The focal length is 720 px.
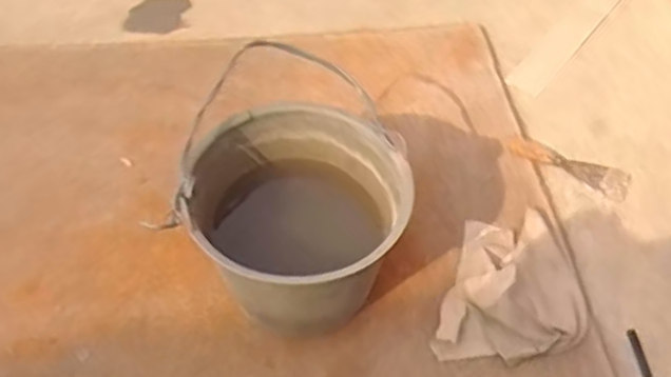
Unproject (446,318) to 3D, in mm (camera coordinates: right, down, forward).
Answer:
(153, 179, 986)

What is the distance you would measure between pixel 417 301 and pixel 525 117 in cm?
44.2

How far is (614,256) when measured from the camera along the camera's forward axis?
43.38 inches

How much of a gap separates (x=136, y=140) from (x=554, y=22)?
0.873 metres

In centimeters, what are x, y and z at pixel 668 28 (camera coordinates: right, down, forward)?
(67.8, -32.6, 146.2)

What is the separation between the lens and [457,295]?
39.27 inches

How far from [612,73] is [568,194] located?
0.346m

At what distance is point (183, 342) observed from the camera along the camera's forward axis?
0.996 meters

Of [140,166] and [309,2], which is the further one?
[309,2]

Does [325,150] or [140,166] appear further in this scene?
[140,166]

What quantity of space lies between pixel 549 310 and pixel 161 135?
70.9cm

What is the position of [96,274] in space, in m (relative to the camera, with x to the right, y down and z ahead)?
(-0.356, 0.128, 1.068)

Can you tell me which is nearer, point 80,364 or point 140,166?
point 80,364

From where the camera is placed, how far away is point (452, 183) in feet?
3.880

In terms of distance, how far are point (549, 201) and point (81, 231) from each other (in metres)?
0.745

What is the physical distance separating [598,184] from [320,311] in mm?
558

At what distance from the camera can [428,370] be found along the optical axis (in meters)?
0.961

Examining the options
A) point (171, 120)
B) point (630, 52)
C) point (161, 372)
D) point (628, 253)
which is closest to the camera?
point (161, 372)

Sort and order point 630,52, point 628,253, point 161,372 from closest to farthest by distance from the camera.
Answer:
point 161,372 → point 628,253 → point 630,52

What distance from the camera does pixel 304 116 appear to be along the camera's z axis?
3.318 feet

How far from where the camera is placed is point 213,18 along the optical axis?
4.807 ft

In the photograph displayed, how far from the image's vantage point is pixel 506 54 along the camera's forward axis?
55.30 inches

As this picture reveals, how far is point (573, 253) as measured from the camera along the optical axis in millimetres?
1098
